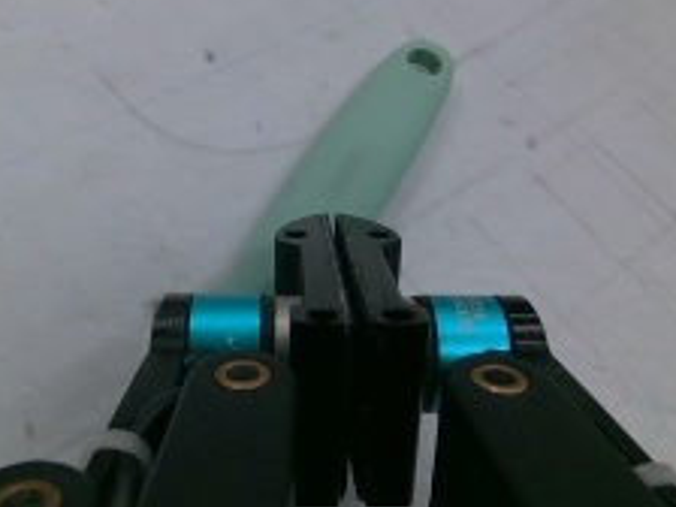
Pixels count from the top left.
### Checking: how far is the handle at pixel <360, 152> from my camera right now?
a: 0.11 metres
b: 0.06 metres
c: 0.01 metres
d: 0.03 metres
a

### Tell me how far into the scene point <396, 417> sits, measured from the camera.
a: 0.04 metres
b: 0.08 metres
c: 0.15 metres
b

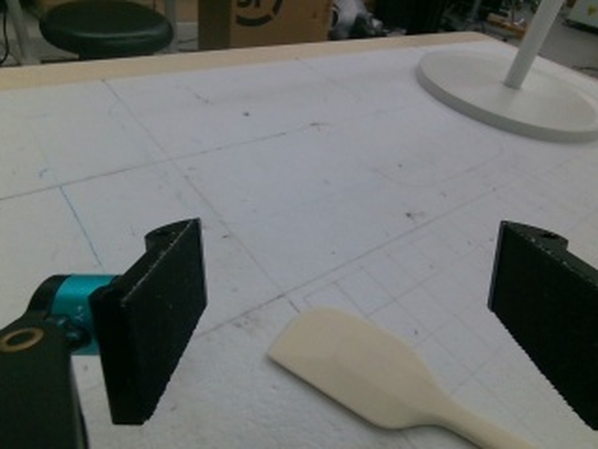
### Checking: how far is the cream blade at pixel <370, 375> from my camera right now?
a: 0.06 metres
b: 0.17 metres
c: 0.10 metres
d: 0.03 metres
b

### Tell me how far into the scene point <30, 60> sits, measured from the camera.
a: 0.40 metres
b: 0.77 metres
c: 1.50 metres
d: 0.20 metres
c

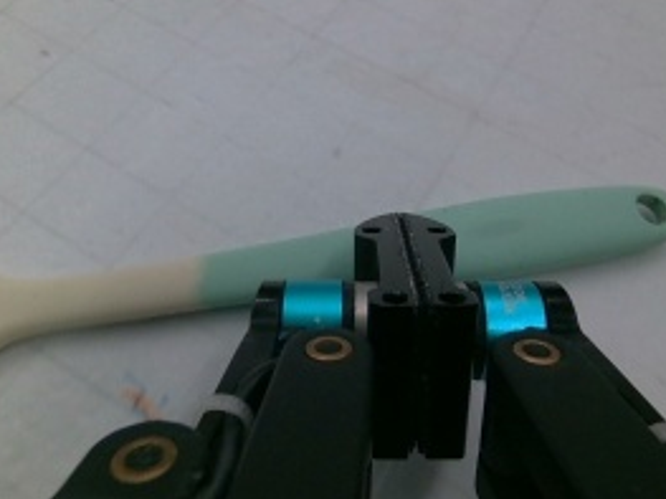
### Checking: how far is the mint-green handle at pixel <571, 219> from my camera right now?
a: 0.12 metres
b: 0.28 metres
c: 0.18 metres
a

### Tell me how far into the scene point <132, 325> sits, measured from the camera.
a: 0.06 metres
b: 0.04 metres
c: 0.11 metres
c

